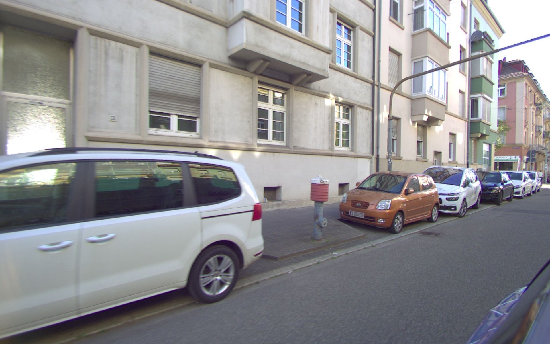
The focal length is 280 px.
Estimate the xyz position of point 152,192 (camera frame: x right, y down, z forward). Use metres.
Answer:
(-1.22, 0.24, 2.92)

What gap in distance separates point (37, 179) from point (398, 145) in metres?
16.2

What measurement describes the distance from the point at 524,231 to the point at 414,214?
2634 millimetres

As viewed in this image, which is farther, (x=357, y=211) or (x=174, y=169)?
(x=357, y=211)

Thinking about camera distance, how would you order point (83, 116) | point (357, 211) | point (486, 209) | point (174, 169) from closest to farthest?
point (174, 169), point (83, 116), point (357, 211), point (486, 209)

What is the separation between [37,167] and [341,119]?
10730 mm

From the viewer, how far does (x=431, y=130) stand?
57.3 ft

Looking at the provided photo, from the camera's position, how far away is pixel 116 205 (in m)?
2.69

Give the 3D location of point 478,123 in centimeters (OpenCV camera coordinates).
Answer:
(1641, -344, 2248)

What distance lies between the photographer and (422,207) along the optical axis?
794cm

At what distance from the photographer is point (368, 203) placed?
717 centimetres

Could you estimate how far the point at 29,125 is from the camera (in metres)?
5.75

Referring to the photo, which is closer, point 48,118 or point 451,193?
point 48,118

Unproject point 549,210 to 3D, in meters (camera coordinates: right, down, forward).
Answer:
(10.63, 1.53, 10.88)

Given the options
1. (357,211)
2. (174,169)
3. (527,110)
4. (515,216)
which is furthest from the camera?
(527,110)

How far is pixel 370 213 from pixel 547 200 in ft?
45.0

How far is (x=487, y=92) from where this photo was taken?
22.2 meters

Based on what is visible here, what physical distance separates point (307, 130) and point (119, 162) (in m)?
7.95

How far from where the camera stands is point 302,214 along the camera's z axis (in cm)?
838

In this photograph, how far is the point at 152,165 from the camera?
120 inches

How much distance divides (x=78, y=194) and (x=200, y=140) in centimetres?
497

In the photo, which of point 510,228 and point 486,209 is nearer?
point 510,228

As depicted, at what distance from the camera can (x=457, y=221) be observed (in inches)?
342
